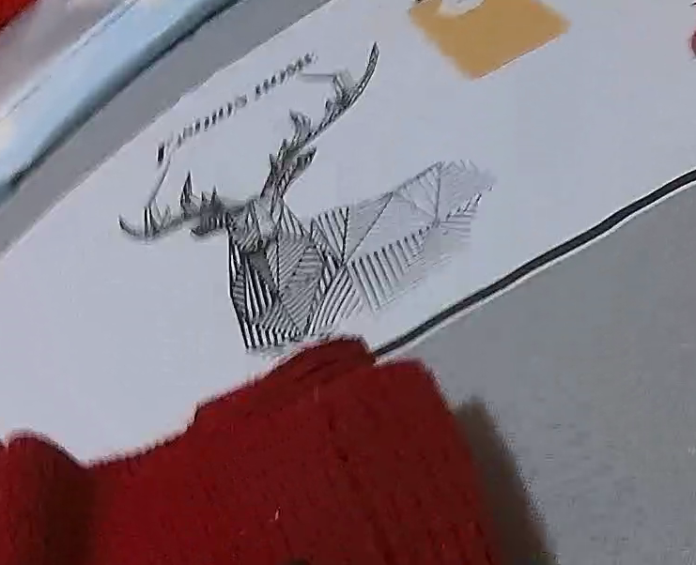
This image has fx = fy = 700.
the point at (103, 83) vs the point at (532, 151) closest	point at (532, 151)
true distance the point at (527, 221) to the point at (480, 358) (inches)	2.4
far object the point at (480, 358) vs the point at (515, 150)	point at (515, 150)
the point at (527, 221) camera range (inches)	10.3
dist the point at (103, 83) to the point at (632, 110) (inches)	19.6
the point at (632, 110) z-depth (inches)	10.7
measured distance the point at (515, 150) to the point at (473, 149) (inches)	0.8
depth reading for the point at (473, 149) (inches)	11.9
